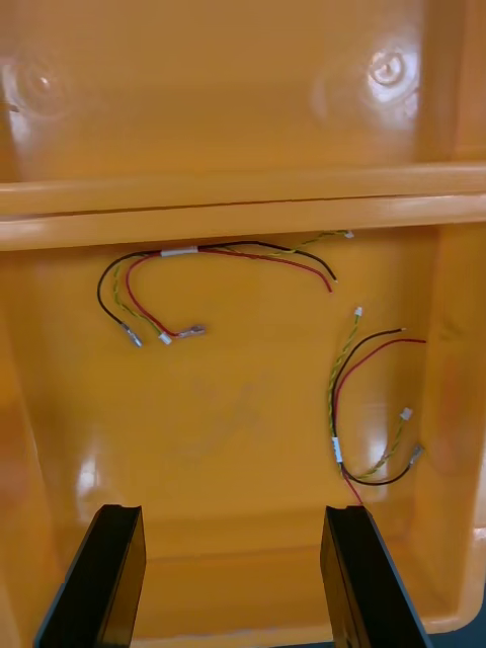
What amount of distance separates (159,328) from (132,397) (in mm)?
58

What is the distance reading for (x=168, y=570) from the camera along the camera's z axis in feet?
1.085

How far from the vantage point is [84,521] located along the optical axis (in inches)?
12.72

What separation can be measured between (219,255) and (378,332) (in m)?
0.128

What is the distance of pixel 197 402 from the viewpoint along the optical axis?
29.9 centimetres

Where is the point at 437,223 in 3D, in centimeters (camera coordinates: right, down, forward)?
(10.6, -5.2, 20.7)

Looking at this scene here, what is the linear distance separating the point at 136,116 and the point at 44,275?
11.8 cm

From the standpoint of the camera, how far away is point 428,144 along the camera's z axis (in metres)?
0.258

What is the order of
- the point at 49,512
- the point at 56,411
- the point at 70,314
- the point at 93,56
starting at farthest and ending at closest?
the point at 49,512 > the point at 56,411 > the point at 70,314 > the point at 93,56

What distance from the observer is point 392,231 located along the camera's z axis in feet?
0.893

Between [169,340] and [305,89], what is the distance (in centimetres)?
18.3

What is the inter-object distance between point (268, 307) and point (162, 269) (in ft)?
0.255

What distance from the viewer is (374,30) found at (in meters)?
0.237

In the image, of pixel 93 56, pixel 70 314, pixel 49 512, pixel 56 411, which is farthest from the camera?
pixel 49 512

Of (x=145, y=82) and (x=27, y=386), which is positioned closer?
(x=145, y=82)

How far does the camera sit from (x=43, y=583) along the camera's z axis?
0.303 metres

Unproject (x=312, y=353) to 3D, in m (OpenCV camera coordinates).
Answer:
(0.057, 0.022, 0.293)

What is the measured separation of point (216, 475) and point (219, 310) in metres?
0.135

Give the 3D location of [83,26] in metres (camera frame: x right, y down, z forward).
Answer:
(-0.087, -0.171, 0.228)

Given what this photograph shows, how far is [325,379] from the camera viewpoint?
30.0cm

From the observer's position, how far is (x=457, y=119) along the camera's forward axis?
0.829 feet

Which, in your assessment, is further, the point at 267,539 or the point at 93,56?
the point at 267,539
